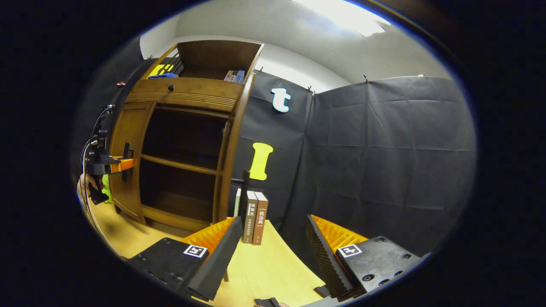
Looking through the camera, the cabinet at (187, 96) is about 38.3 cm away.
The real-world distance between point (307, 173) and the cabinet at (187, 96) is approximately 100.0 cm.
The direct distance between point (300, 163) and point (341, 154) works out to 41.3 cm.
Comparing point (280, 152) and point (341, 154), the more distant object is point (280, 152).
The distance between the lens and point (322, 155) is 98.5 cm.
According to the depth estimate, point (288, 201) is 117.8 cm from the camera.
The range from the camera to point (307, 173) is 108.1 cm.
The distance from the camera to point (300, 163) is 117.5 cm.
